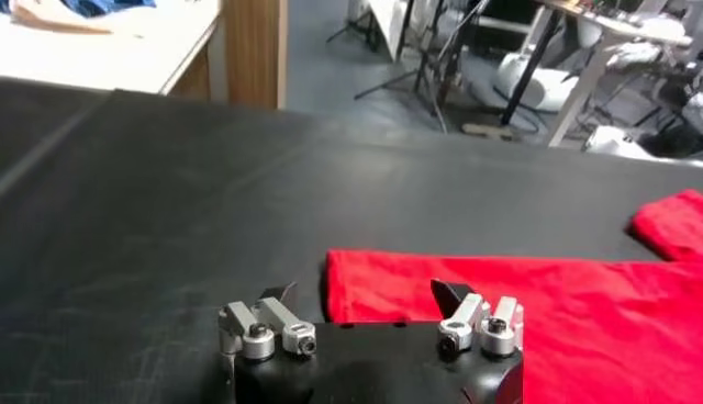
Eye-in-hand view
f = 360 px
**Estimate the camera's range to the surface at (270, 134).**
It's about 37.1 cm away.

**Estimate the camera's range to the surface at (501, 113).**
It's about 238.5 cm away.

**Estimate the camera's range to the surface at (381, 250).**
It's about 28.0 cm away.

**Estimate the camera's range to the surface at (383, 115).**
It's about 214.5 cm away.

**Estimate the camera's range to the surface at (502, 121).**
It's about 230.2 cm away.

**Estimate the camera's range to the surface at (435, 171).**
It's about 37.2 cm away.

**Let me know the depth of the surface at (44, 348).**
Approximately 18.6 cm.

